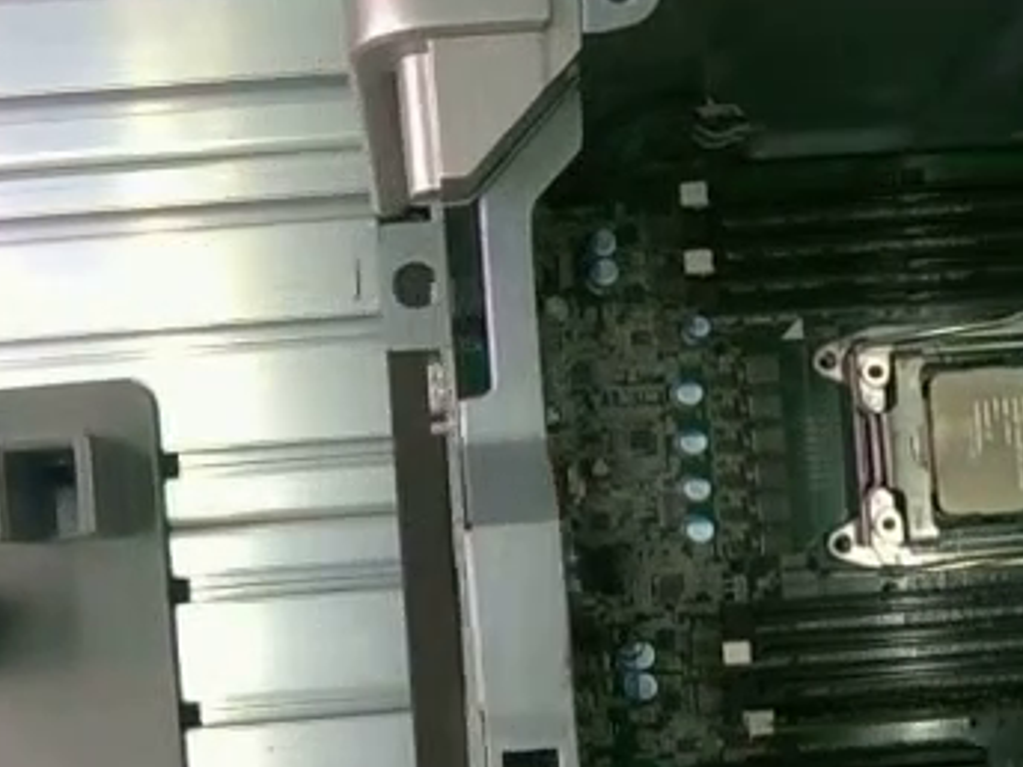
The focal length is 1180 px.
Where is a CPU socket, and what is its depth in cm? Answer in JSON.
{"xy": [988, 423], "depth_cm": 35.4}
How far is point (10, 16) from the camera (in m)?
0.38
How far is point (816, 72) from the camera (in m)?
0.30
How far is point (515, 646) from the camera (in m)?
0.20
